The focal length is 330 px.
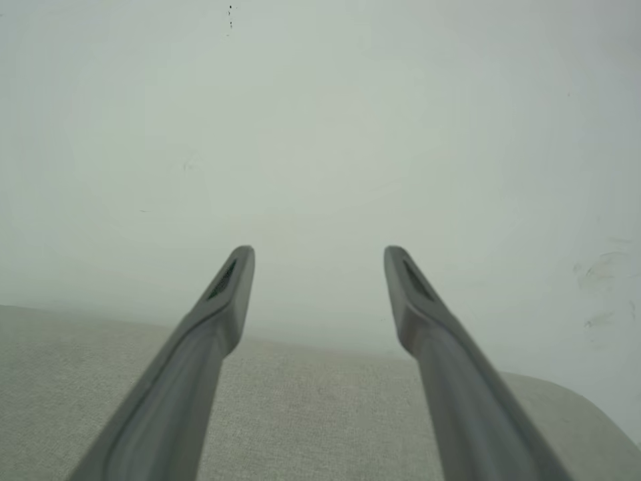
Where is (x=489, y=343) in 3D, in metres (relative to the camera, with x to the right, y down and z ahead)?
(0.312, 0.192, 0.608)

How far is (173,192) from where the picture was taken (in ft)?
2.095

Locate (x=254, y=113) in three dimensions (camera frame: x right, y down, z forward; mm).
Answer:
(-119, -227, 578)

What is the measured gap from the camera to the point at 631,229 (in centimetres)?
52.9

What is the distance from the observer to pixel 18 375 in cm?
37.4

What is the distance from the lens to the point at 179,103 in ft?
1.950

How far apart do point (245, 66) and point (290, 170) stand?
195 millimetres

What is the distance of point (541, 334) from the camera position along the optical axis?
1.941ft

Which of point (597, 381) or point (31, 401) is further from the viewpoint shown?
point (597, 381)

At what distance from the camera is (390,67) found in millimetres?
527

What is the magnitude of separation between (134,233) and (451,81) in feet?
2.186

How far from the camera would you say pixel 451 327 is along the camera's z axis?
78mm

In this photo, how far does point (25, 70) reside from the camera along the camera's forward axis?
24.62 inches

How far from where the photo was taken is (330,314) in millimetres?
646

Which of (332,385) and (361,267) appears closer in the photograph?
(332,385)

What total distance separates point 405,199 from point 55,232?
761mm

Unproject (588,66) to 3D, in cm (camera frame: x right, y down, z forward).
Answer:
(40.9, -26.5, 48.4)

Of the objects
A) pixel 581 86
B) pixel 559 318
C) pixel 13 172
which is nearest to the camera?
pixel 581 86

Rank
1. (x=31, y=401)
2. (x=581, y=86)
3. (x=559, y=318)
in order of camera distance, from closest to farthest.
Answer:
1. (x=31, y=401)
2. (x=581, y=86)
3. (x=559, y=318)

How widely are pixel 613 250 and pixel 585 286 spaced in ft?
0.238

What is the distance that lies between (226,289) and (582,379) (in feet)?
2.511

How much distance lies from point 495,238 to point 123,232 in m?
0.730

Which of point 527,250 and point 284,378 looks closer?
point 284,378
